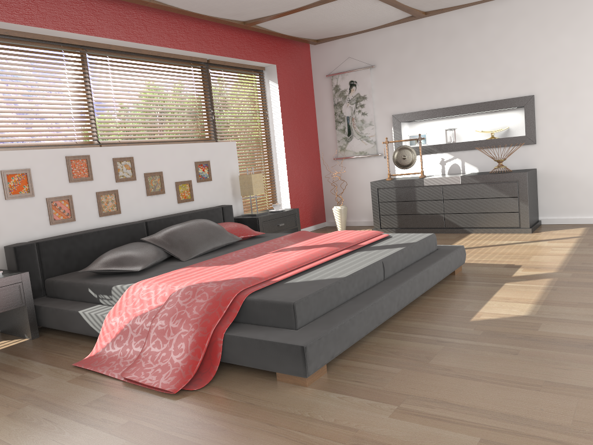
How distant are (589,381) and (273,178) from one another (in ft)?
15.9

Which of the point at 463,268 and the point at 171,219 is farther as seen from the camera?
the point at 171,219

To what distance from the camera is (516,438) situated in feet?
5.36

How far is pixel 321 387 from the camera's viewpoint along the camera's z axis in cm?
213

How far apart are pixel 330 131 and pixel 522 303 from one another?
4291mm

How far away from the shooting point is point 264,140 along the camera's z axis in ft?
20.6

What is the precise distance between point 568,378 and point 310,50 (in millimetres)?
5668

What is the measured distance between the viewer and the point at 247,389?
219 cm

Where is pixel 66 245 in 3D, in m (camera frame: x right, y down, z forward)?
(-1.64, 0.16, 3.66)

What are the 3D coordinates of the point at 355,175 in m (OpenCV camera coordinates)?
(0.78, -0.62, 6.71)

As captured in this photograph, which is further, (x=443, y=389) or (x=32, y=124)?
(x=32, y=124)

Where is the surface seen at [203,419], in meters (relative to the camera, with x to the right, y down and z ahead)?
(-0.36, 0.75, 1.96)

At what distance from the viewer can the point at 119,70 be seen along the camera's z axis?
457cm

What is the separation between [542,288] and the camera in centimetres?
320

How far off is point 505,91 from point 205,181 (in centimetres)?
333

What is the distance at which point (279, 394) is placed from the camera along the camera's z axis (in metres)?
2.11

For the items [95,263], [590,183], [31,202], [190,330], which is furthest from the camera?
[590,183]

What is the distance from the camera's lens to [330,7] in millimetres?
4927

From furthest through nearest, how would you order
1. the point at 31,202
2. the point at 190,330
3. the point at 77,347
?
the point at 31,202, the point at 77,347, the point at 190,330

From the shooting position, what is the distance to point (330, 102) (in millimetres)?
6752

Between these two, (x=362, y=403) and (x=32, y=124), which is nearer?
(x=362, y=403)

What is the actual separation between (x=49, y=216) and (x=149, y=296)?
1452 mm

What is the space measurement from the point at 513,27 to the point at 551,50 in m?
0.46
